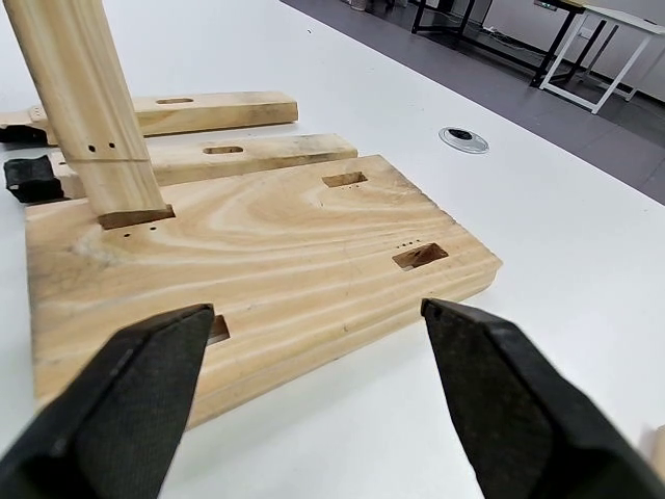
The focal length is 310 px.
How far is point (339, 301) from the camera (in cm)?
15.4
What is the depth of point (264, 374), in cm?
13.6
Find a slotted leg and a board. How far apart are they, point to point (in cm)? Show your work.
Slotted leg: pixel (87, 114), depth ≈ 13.6 cm
Board: pixel (281, 250), depth ≈ 17.1 cm
Offset in the image plane ≈ 9.7 cm
Depth offset = 17.1 − 13.6 = 3.5 cm
Distance = √(offset in the image plane² + depth offset²) = √(9.7² + 3.5²) = 10.3 cm
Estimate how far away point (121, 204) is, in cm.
16.3
